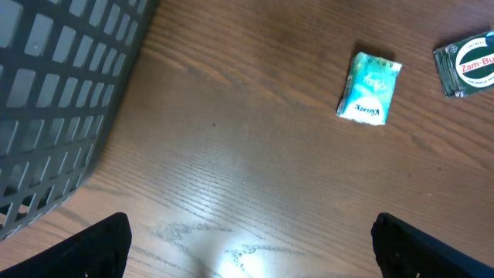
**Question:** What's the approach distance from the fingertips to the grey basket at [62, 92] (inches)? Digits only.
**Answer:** 4.8

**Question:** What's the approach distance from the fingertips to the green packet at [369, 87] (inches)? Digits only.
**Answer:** 8.2

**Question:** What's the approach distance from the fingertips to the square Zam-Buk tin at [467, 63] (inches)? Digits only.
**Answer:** 8.8

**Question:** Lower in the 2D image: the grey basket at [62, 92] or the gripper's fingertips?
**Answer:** the gripper's fingertips

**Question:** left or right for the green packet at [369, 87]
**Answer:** right

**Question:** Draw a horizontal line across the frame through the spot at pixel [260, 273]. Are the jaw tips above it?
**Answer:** yes

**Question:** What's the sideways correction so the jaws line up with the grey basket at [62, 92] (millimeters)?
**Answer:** left by 148

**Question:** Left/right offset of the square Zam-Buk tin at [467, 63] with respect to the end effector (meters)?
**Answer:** right by 0.251

